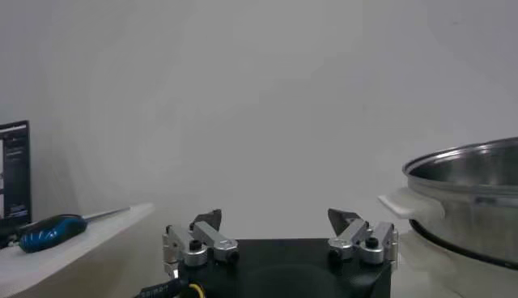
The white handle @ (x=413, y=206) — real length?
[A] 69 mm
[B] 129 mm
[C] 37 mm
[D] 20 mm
A
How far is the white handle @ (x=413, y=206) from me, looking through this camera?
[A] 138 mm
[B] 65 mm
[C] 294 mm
C
